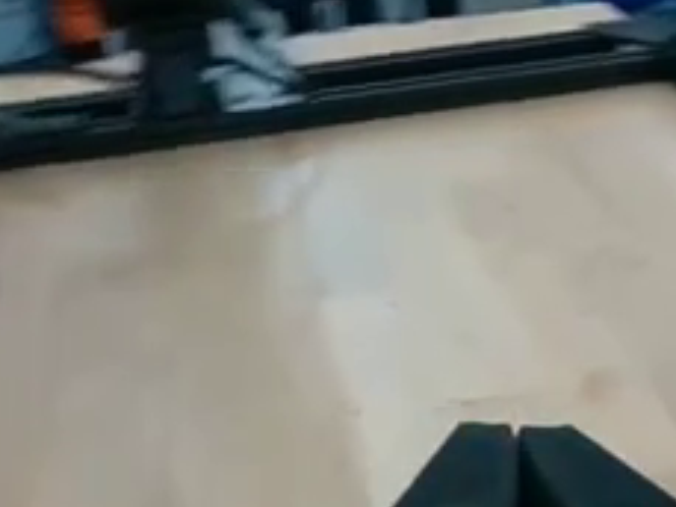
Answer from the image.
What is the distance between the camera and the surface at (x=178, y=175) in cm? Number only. 64.8
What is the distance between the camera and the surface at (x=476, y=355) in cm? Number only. 46.2
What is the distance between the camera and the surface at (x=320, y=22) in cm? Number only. 235.7
